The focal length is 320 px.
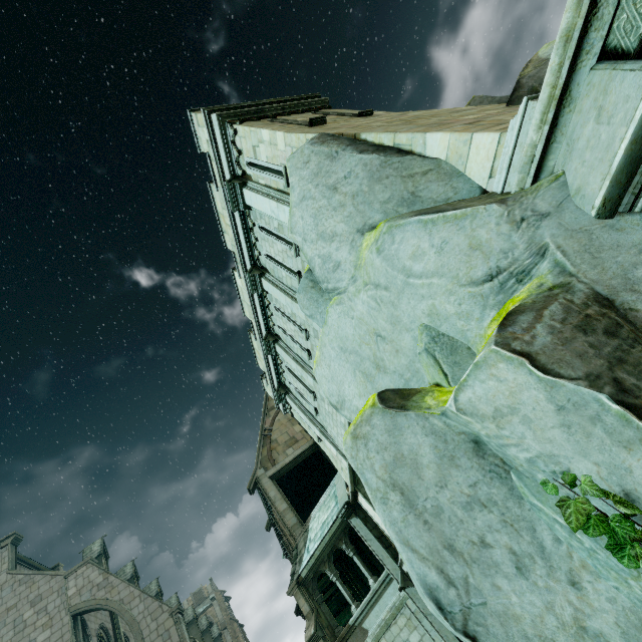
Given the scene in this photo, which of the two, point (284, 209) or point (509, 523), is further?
point (284, 209)

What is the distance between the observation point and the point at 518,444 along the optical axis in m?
2.32

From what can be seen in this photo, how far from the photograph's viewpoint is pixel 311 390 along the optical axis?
44.0 ft

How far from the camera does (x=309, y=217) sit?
5723 millimetres

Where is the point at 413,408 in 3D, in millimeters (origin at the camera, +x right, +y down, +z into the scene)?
(933, 883, 3229)

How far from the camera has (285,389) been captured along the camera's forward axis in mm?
15672

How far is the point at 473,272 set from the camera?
308 centimetres

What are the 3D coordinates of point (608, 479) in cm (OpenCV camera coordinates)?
(174, 96, 195)

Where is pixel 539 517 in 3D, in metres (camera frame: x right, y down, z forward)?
(1.69, 1.52, 2.48)

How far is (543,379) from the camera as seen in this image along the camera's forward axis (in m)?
2.09

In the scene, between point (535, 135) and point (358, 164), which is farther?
point (358, 164)

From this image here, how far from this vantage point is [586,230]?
8.33 feet

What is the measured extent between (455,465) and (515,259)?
191cm

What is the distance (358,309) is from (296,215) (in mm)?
2435

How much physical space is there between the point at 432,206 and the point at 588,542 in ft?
12.1

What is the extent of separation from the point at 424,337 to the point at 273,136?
6574 millimetres

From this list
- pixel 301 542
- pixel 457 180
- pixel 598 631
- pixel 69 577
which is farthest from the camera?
pixel 69 577

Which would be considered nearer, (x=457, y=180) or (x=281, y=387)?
(x=457, y=180)

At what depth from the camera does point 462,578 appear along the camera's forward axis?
2.73 m

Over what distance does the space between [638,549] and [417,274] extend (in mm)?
2682

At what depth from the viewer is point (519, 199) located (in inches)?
117

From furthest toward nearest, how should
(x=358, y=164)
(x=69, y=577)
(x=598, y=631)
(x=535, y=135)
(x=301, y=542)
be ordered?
(x=69, y=577), (x=301, y=542), (x=358, y=164), (x=535, y=135), (x=598, y=631)

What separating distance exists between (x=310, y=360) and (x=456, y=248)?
9.07 m
